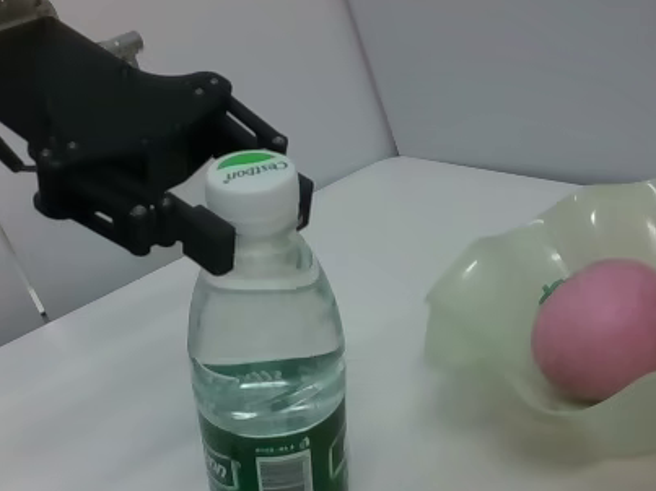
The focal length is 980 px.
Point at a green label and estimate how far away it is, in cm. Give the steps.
Location: (272, 485)
Edges: (209, 479), (346, 466)
Apparent span = sqrt((346 - 209)^2 + (479 - 466)^2) = 138 px
True span: about 5.6 cm
Depth = focal length * true span / apparent span = 980 * 5.6 / 138 = 39.8 cm
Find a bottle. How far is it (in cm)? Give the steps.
Location: (266, 330)
Edges: (193, 367), (343, 358)
Apparent span = sqrt((343 - 193)^2 + (367 - 358)^2) = 150 px
True span: about 5.7 cm
Depth = focal length * true span / apparent span = 980 * 5.7 / 150 = 37.2 cm
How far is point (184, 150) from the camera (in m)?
0.38
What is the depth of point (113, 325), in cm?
76.2
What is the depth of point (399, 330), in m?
0.59
